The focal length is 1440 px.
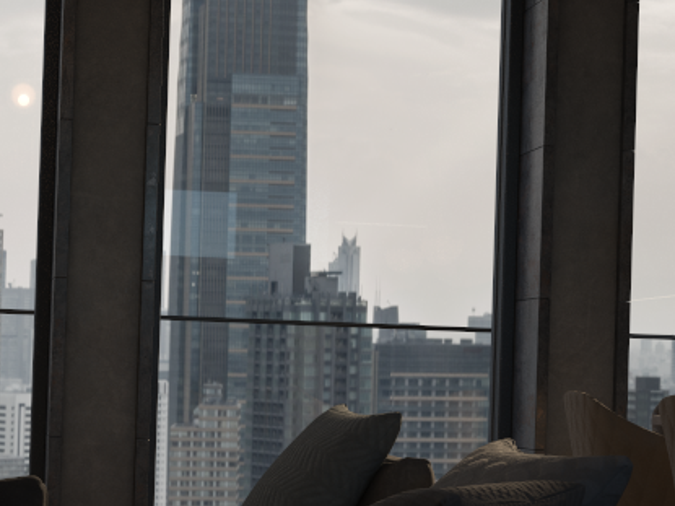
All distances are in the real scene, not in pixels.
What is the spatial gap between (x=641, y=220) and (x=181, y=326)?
201 cm

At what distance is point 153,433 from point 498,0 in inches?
90.6

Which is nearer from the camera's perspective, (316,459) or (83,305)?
(316,459)

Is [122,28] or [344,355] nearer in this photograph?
[122,28]

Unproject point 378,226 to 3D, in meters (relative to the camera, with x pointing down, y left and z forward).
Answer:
(-0.10, -0.16, 5.98)

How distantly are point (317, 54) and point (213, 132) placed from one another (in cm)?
54

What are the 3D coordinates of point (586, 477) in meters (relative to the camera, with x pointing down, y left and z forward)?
(0.35, -0.39, 2.28)

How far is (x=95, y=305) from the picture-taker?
541cm

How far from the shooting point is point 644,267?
6.24m

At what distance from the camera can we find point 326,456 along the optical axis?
300cm

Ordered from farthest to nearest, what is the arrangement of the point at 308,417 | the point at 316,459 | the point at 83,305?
1. the point at 308,417
2. the point at 83,305
3. the point at 316,459

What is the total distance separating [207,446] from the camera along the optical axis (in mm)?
5736

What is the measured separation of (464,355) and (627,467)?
375 cm

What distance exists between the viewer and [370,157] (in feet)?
19.7

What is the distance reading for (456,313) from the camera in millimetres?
6030

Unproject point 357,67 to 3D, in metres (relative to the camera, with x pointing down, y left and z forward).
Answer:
(-0.76, -0.07, 6.01)

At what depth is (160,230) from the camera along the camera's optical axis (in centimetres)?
572

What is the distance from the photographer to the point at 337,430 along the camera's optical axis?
3.07 m

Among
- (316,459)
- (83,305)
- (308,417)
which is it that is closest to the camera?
(316,459)

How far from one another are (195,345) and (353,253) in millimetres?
757

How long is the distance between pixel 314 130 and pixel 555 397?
56.9 inches

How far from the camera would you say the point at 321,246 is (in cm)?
592

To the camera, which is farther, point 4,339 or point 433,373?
point 433,373
